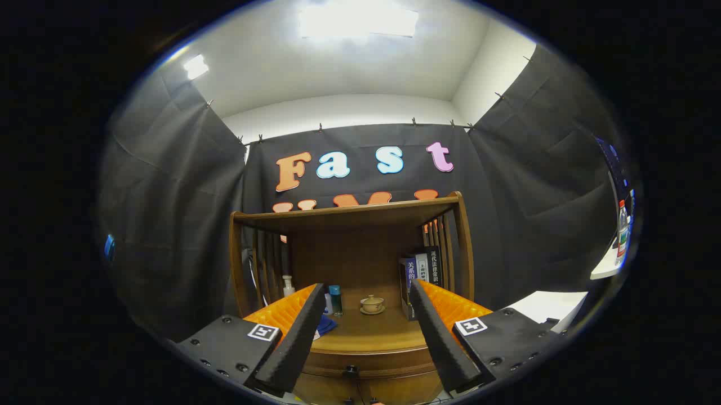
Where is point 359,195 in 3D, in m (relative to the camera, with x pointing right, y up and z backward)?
(-0.035, 0.116, -1.285)

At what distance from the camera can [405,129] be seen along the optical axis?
5.018ft

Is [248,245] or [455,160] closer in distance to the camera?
[248,245]

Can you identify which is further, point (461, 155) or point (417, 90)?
point (417, 90)

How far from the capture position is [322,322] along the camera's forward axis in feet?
1.356

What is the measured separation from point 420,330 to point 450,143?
5.403 ft

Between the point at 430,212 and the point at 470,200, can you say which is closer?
the point at 430,212

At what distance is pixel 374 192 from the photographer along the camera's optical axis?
1.288 m

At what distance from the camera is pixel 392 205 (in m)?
0.416

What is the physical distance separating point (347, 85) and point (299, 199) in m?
2.202

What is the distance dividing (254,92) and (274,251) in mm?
2911

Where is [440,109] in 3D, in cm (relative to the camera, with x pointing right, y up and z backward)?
(114.2, 174.4, -222.0)

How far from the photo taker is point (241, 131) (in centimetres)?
203.8

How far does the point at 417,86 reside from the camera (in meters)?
2.177

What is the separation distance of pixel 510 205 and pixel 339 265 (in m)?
1.350

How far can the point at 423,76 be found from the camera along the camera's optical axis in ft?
6.403

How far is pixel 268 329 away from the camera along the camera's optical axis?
0.062 meters

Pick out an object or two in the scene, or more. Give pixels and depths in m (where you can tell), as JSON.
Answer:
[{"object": "saucer", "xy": [373, 311], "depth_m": 0.589}, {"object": "small dark knob", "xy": [351, 370]}, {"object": "white table", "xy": [555, 306]}, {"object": "blue-capped bottle", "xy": [335, 298], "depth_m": 0.610}, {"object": "white bottle", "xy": [288, 286], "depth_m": 0.613}]
